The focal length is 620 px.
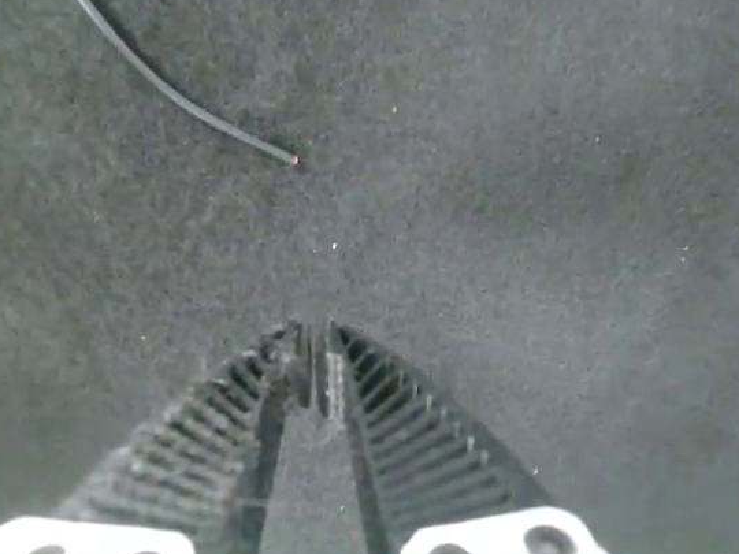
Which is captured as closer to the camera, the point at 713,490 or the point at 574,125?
the point at 574,125

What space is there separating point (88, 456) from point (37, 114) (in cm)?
10.3

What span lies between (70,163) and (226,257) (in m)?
0.047

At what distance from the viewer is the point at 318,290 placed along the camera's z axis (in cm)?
17.3

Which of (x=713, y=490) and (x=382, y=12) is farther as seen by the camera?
(x=713, y=490)

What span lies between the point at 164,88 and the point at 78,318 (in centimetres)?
7.1

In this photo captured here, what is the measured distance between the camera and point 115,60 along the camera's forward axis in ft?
0.499

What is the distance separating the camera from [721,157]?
16.1cm

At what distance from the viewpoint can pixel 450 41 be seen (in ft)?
0.495

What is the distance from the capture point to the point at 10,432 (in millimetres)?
189

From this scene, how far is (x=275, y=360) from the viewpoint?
0.115 metres

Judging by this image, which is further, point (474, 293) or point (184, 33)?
point (474, 293)

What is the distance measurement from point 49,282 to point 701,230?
177mm

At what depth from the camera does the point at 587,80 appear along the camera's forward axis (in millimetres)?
154

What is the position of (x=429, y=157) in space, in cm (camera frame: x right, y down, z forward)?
(1.5, -3.1, 16.1)

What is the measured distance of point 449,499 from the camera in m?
0.086

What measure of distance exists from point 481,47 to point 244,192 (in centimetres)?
7.0

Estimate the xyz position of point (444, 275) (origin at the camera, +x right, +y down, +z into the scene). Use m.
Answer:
(0.020, 0.000, 0.171)

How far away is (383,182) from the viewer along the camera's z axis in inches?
6.40

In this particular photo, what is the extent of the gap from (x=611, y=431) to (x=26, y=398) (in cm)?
17.4

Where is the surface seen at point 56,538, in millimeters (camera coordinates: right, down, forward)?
(-38, 32, 76)
